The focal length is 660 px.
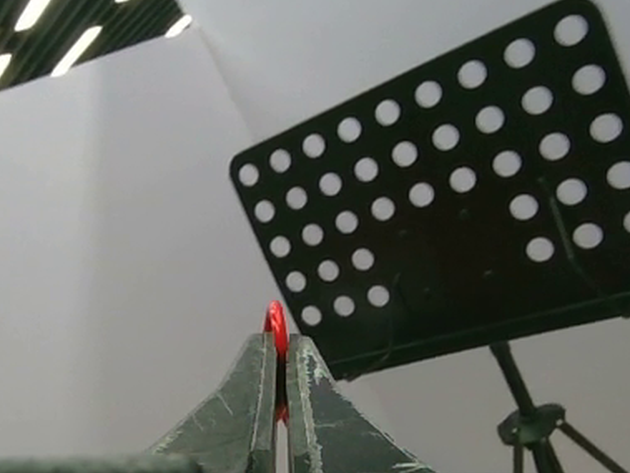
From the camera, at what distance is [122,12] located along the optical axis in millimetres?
4612

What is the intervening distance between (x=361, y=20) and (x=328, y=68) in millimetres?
95

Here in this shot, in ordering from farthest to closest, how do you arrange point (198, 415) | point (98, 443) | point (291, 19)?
point (291, 19), point (98, 443), point (198, 415)

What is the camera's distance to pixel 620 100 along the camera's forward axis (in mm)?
545

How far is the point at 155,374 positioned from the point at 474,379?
50.2 cm

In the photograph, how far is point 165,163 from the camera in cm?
102.9

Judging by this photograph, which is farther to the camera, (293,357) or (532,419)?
(532,419)

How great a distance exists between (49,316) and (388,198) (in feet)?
1.682

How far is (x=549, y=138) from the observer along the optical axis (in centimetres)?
57.7

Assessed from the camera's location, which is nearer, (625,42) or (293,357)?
(293,357)

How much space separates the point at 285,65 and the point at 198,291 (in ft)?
1.231

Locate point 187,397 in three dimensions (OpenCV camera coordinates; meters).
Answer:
(-0.196, 0.246, 0.981)

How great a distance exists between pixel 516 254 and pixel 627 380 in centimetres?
36.7

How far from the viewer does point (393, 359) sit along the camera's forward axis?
67.8 centimetres

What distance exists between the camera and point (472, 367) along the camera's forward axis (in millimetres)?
1043

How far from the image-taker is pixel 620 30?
69.7 centimetres

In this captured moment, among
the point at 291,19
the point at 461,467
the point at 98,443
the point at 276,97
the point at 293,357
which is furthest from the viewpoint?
the point at 461,467

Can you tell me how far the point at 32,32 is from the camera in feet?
13.996

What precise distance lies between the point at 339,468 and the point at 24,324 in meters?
0.884

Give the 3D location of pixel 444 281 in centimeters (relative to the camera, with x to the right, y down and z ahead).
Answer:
(12.8, 4.5, 65.5)

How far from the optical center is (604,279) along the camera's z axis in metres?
0.588

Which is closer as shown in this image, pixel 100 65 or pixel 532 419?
pixel 532 419

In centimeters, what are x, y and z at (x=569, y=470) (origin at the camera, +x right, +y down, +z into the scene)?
(37.9, 35.0, 96.9)
